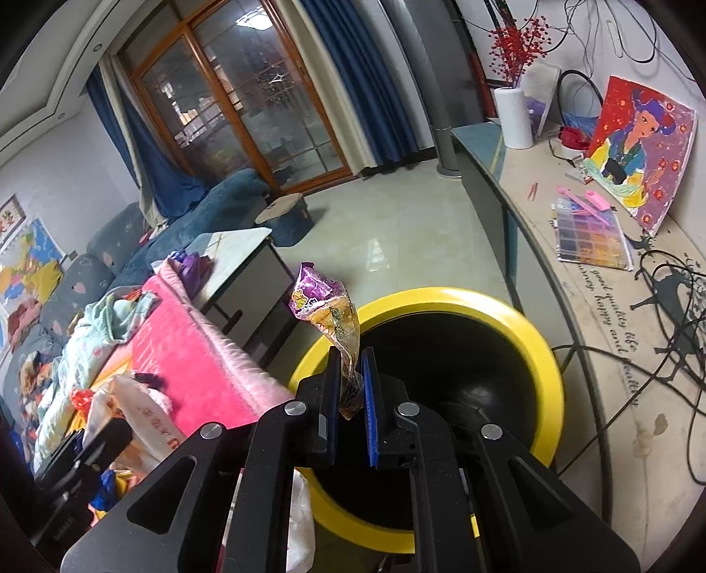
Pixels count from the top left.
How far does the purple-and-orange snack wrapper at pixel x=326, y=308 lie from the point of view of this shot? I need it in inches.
5
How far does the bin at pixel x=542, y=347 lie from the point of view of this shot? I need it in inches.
8
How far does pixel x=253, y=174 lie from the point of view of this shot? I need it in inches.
84
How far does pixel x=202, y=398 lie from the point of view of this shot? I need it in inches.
10
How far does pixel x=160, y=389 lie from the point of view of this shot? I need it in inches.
11
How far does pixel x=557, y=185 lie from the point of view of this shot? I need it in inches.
18
